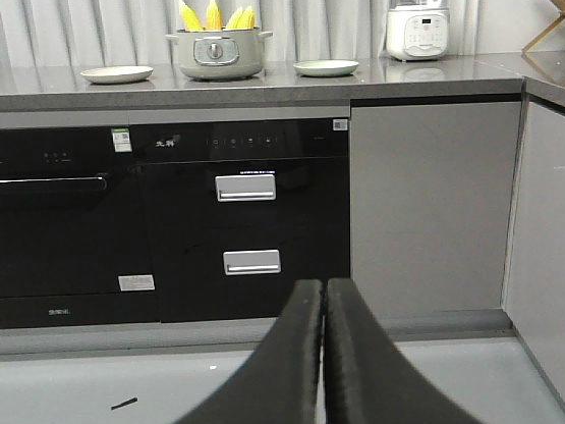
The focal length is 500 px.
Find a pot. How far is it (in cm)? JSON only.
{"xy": [227, 53], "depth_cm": 136.1}
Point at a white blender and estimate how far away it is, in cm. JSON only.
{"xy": [419, 16], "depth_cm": 165.7}
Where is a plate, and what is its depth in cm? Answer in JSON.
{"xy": [107, 73], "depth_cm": 145.6}
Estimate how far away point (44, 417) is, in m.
1.342
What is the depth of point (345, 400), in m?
0.073
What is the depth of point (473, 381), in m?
1.405
